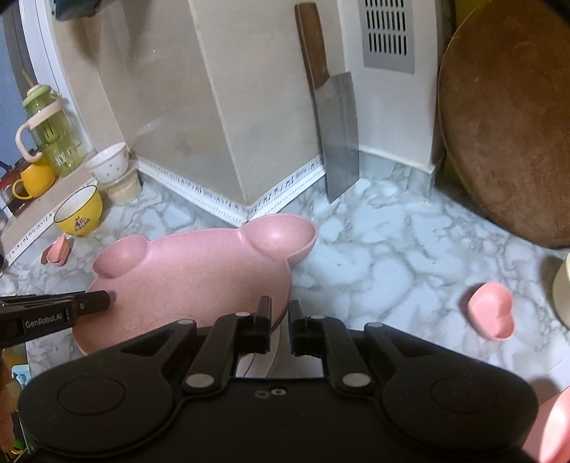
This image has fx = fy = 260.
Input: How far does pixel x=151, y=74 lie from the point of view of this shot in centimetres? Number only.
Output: 26.5
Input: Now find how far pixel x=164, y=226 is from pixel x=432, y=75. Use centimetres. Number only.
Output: 48.9
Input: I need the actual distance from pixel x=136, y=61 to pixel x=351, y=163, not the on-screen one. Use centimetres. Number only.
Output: 36.9
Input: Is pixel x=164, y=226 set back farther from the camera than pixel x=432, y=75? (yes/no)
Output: Yes
